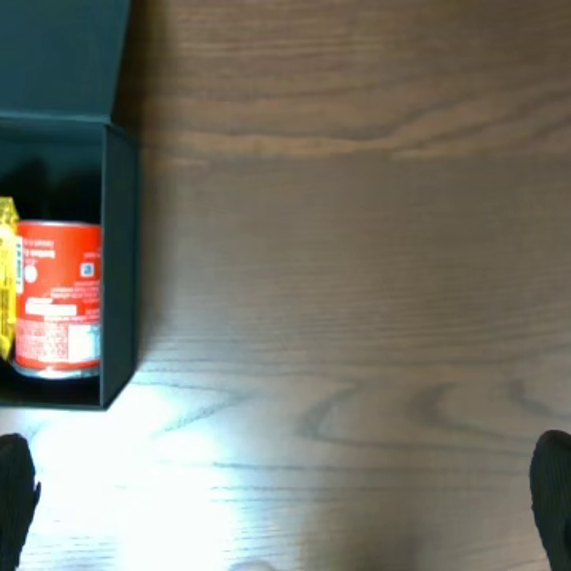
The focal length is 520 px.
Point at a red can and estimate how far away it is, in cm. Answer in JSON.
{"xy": [59, 251], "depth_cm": 32.9}
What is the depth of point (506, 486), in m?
0.430
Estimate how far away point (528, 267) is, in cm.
40.7
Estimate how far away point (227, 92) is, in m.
0.384
